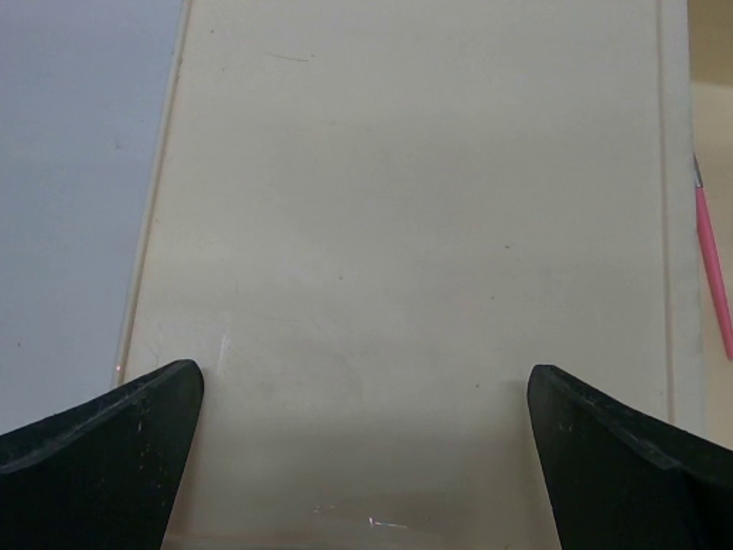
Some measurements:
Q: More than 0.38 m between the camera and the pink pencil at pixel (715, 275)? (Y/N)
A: N.
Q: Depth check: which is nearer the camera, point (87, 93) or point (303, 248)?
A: Point (303, 248).
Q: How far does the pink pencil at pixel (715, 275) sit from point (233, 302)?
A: 0.212 m.
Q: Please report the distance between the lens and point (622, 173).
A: 0.178 m.
